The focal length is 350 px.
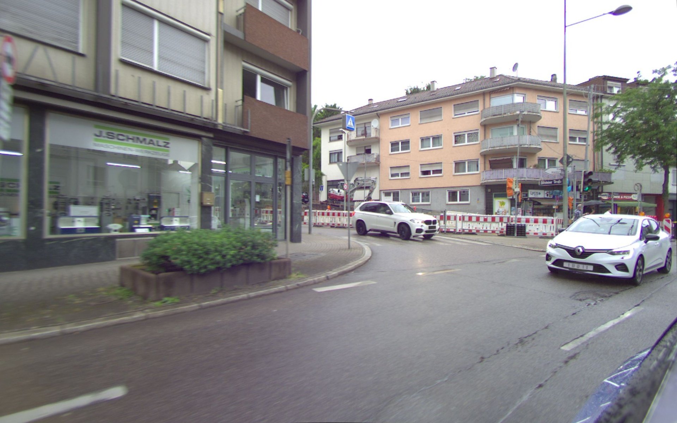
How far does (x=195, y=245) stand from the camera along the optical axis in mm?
5546

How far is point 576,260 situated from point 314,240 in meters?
8.88

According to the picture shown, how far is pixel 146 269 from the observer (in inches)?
221

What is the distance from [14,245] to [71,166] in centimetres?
761

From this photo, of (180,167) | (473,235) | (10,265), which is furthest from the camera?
(473,235)

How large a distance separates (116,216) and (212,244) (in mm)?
9061

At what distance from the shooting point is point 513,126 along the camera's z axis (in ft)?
104

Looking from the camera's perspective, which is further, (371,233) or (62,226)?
(371,233)

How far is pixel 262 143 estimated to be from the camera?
1199cm

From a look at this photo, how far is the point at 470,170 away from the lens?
33863 mm

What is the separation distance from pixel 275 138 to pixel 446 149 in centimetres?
2688

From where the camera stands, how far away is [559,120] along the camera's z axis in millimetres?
32415

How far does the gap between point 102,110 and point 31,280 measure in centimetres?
384

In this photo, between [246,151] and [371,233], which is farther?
[371,233]

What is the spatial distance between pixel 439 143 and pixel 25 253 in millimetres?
34287

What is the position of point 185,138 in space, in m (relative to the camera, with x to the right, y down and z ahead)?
(-4.28, -1.92, 10.09)

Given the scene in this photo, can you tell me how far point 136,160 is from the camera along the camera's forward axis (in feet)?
42.9

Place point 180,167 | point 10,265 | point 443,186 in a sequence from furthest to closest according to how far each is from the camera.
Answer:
point 443,186 > point 180,167 > point 10,265

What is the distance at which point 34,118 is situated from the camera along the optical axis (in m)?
7.41

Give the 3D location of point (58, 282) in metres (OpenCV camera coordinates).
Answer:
(-4.93, 1.29, 6.27)

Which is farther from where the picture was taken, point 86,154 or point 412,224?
point 412,224

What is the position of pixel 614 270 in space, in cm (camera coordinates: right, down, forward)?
(572, 125, 714)

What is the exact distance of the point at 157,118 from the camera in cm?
918
